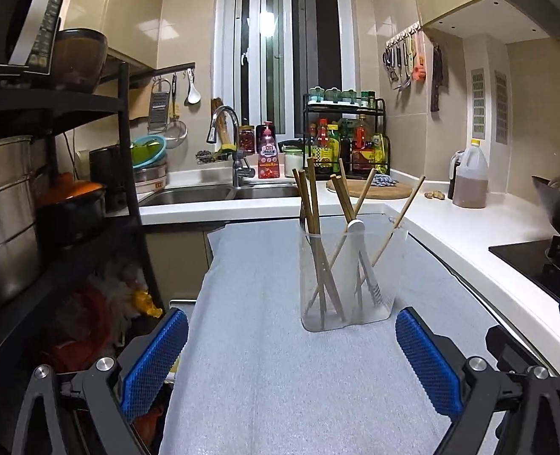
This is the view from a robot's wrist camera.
- true distance the point at (229, 149) to the point at (401, 385): 1.076 metres
- depth to the point at (229, 149): 1.103 metres
- the point at (165, 200) range from camera: 1.059 metres
- camera range to the point at (117, 178): 0.801 metres
- the point at (75, 247) camera range: 0.530 metres
- sensor-to-point at (116, 327) distance: 0.693 metres
